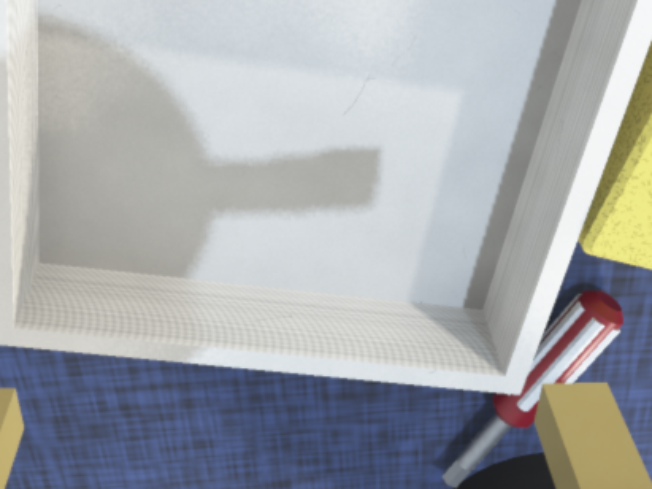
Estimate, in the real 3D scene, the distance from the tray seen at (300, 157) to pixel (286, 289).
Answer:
Roughly 4.6 centimetres in a straight line.
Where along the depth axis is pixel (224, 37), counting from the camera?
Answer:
It's roughly 24.1 centimetres from the lens.
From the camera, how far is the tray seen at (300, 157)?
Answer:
26.1 centimetres.
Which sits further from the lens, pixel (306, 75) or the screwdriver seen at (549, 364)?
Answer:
I think the screwdriver seen at (549, 364).
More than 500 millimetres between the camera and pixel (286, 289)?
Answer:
no
